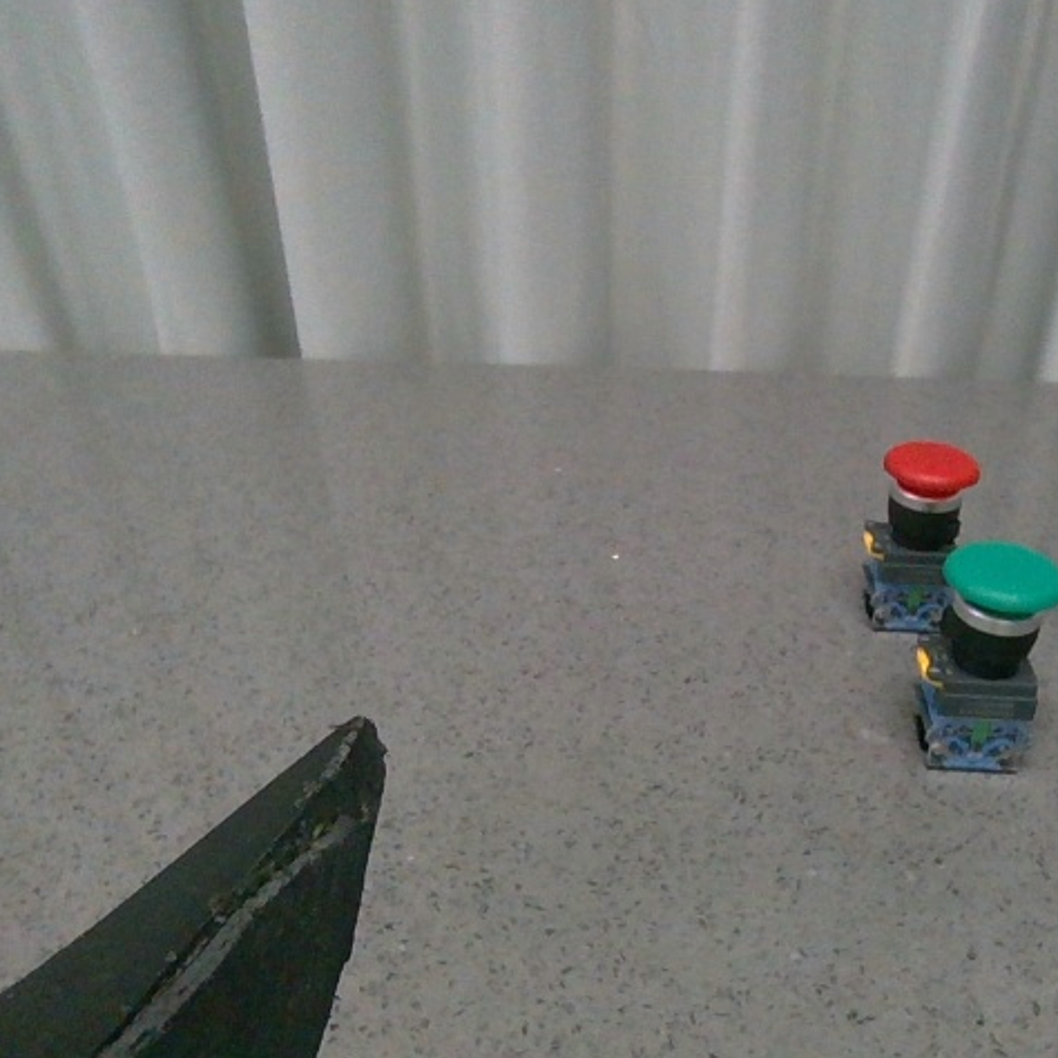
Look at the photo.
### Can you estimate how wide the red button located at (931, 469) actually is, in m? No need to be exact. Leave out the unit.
0.04

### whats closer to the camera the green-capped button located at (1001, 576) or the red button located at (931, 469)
green-capped button

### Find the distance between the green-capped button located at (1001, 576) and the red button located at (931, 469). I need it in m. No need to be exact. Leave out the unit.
0.09

